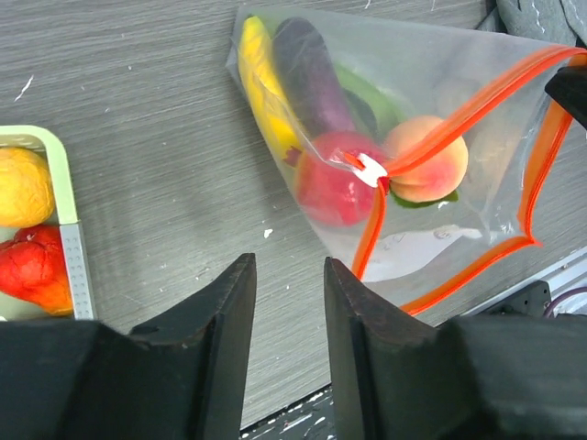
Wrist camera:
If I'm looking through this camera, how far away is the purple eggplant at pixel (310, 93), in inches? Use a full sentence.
From the viewpoint of this photo, the purple eggplant at pixel (310, 93) is 11.6 in away.
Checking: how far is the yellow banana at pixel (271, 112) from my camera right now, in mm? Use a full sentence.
The distance between the lens and the yellow banana at pixel (271, 112) is 298 mm.
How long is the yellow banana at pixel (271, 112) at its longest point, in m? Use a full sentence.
The physical length of the yellow banana at pixel (271, 112) comes to roughly 0.129 m.
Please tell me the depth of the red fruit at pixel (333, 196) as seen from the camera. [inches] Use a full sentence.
In this image, the depth of the red fruit at pixel (333, 196) is roughly 10.9 in.
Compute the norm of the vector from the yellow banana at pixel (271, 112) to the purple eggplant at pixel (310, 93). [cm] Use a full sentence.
From the yellow banana at pixel (271, 112) to the purple eggplant at pixel (310, 93) it is 3.5 cm.
